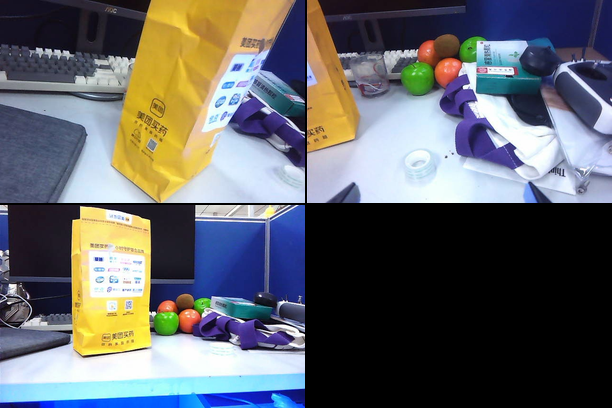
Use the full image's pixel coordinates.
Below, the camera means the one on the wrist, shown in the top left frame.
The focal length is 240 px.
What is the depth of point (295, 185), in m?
0.417
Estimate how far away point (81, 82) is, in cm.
49.5
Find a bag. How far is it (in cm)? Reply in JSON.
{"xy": [188, 95], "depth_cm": 23.5}
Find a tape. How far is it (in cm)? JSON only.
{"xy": [292, 175], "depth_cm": 42.9}
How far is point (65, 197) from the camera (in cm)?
28.7
